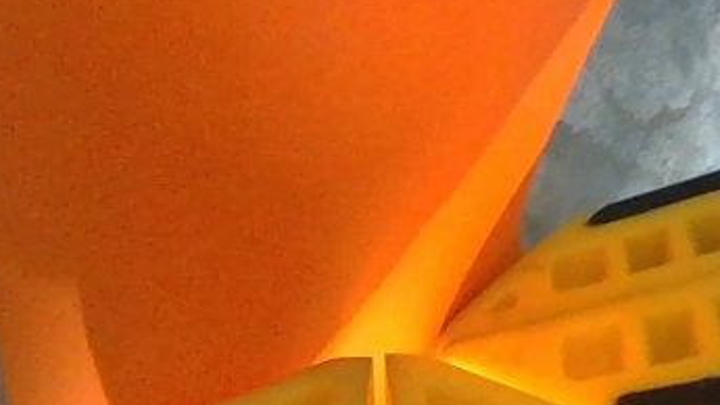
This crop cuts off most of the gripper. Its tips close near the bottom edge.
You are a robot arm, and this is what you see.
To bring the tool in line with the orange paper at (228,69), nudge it left.
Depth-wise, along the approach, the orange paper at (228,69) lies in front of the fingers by 2.4 centimetres.
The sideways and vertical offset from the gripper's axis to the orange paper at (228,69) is 1.8 centimetres to the left and 3.0 centimetres up.
